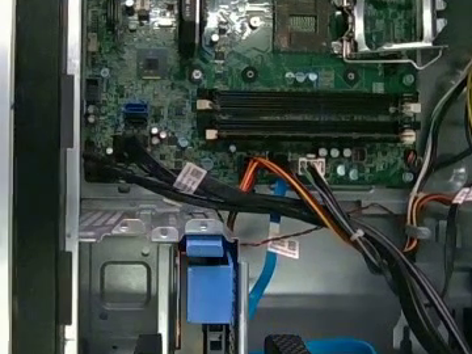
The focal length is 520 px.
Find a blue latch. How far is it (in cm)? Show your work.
Location: (210, 273)
Endpoints: (209, 236), (209, 323)
Apparent size = 323 - 236 = 87 px
Physical size: about 4.0 cm
Distance = focal length * physical size / apparent size = 520 * 4.0 / 87 = 23.9 cm
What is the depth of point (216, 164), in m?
0.38
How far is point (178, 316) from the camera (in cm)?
24.1
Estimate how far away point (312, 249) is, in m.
0.40
